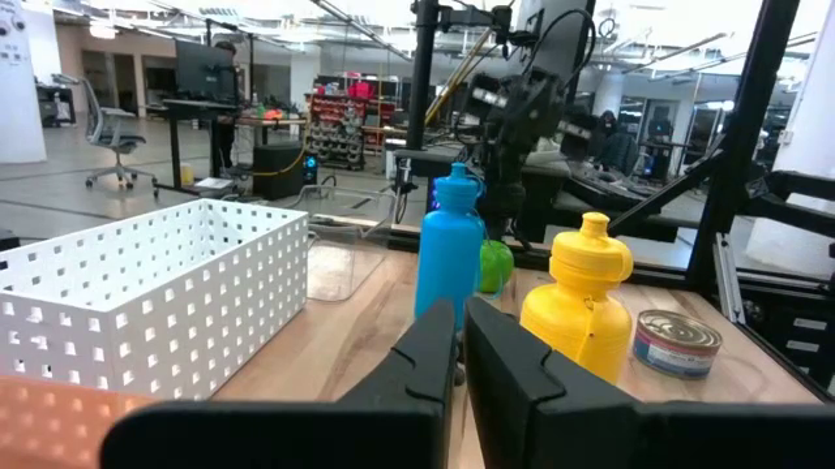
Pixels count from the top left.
Q1. If the yellow bottle seen at 576,318 and the blue-and-red labelled metal can seen at 676,345 swapped places, would the yellow bottle seen at 576,318 look bigger to the camera afterward?
A1. no

Q2. Drag the blue-and-red labelled metal can seen at 676,345 horizontally toward the nearest side edge of the frame. Which of its sides is at the front, left or right?
A2. right

